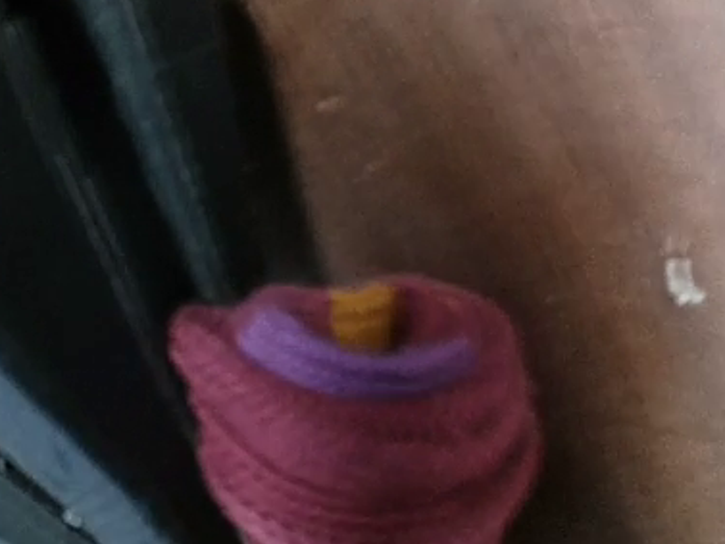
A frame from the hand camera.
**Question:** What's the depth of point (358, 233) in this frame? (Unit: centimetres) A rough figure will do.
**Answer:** 9

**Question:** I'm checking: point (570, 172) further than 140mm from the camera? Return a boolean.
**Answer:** false

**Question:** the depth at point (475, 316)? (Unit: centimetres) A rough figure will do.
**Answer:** 6

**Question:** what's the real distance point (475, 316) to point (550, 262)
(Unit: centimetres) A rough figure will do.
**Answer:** 2

